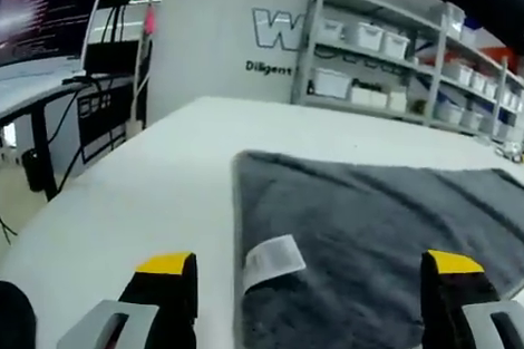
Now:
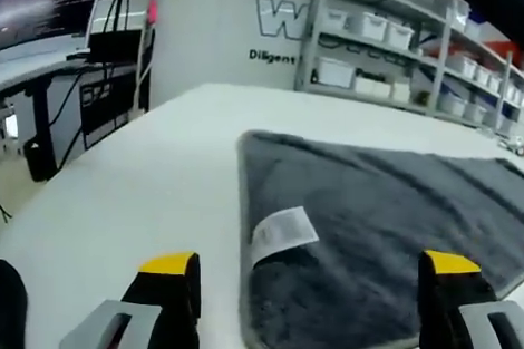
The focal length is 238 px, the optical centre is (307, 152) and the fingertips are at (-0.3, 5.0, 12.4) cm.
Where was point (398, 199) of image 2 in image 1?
[390, 217]
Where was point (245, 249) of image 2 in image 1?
[238, 271]
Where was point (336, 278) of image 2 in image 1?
[324, 300]
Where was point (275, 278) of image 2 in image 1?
[266, 302]
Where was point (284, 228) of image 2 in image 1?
[275, 255]
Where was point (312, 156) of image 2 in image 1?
[306, 176]
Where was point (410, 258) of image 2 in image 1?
[398, 279]
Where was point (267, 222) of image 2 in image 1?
[258, 249]
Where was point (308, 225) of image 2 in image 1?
[296, 253]
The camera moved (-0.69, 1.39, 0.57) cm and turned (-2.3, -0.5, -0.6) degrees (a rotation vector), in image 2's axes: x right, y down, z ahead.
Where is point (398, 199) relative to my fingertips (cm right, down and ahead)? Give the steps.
Match in image 1: (390, 217)
Lens distortion: too large to triangulate
Estimated depth ≈ 25.2 cm
Right of the camera ≈ 10.3 cm
Down from the camera ≈ 5.3 cm
From the fingertips = (right, down, depth) - fingertips = (10.3, 5.3, 25.2) - (-0.3, 5.0, 12.4) = (10.6, 0.3, 12.8) cm
Between the fingers? no
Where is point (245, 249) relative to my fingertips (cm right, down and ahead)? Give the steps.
Match in image 1: (238, 271)
Lens distortion: too large to triangulate
Estimated depth ≈ 15.1 cm
Right of the camera ≈ -4.3 cm
Down from the camera ≈ 6.7 cm
From the fingertips = (right, down, depth) - fingertips = (-4.3, 6.7, 15.1) - (-0.3, 5.0, 12.4) = (-4.0, 1.7, 2.7) cm
Between the fingers? no
